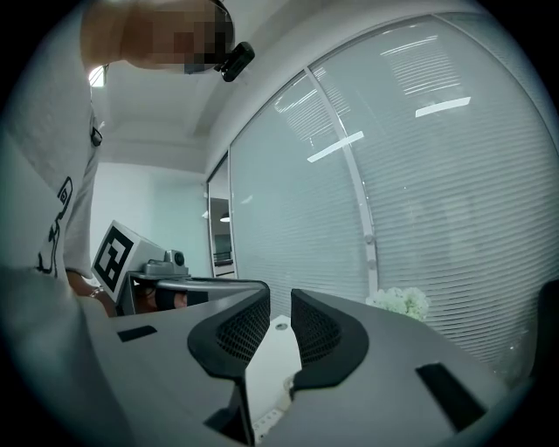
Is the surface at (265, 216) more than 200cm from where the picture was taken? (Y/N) N
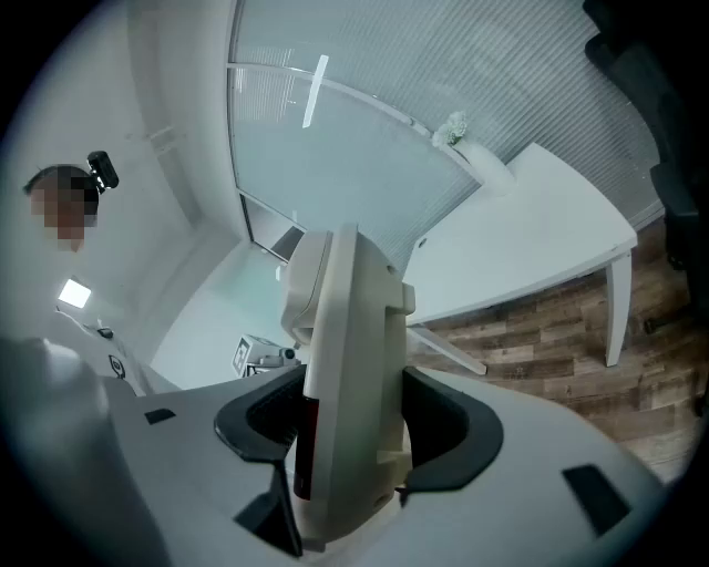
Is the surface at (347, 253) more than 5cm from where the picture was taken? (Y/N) Y
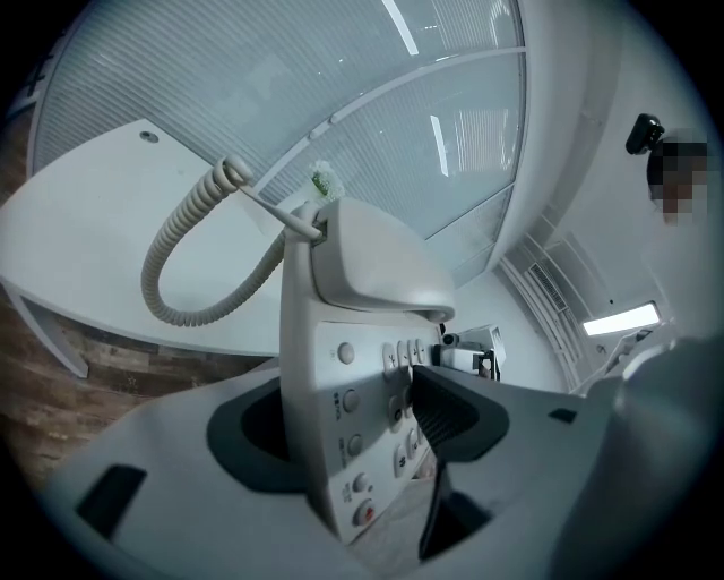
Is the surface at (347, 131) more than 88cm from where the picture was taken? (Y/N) N
